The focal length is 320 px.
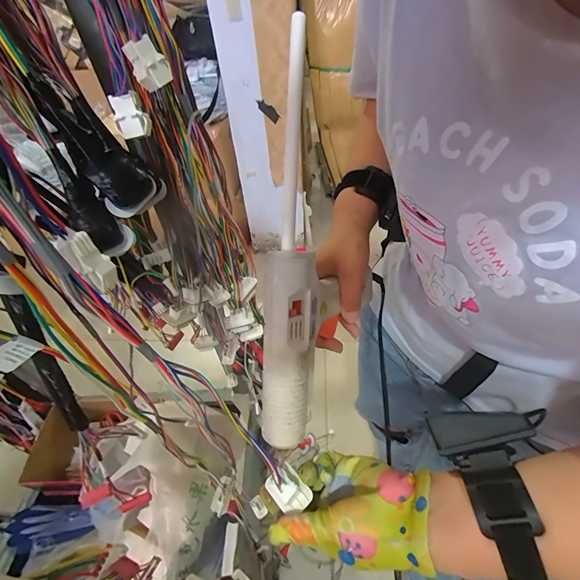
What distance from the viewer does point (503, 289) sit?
20.1 centimetres

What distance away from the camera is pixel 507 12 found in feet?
0.468

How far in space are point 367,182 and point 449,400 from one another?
0.908ft

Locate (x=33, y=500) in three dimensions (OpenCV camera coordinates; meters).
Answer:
(-0.524, 0.430, 0.651)

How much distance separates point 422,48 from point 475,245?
0.408ft

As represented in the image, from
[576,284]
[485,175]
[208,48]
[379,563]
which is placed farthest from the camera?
[208,48]

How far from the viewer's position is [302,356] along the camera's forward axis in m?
0.269

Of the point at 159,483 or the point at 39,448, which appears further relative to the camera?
the point at 39,448

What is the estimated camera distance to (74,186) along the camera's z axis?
255 mm

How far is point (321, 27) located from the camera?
3.620 ft

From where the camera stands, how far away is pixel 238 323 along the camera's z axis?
0.465 metres

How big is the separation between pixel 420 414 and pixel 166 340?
0.431 metres

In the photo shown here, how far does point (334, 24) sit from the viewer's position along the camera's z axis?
108.6cm

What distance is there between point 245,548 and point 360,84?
0.759m

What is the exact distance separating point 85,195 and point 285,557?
3.106 ft

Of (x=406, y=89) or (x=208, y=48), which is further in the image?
(x=208, y=48)

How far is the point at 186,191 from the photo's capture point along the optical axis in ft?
1.158

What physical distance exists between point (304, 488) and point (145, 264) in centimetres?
26.4

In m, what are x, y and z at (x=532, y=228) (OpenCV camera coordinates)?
(0.132, -0.033, 0.173)

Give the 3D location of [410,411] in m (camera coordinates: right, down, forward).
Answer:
(0.206, 0.207, 0.545)

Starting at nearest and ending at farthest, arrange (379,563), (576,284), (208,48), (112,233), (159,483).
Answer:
(576,284), (379,563), (112,233), (159,483), (208,48)

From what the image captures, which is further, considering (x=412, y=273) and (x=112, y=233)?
(x=412, y=273)

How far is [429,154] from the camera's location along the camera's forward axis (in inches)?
8.56
